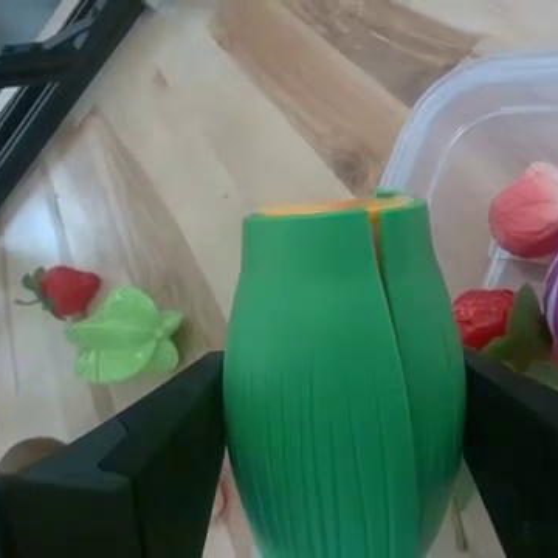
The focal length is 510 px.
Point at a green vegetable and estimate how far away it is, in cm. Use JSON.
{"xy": [346, 386], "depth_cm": 7.6}
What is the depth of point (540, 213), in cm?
15.0
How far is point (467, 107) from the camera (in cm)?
15.1
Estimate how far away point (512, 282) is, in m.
0.18
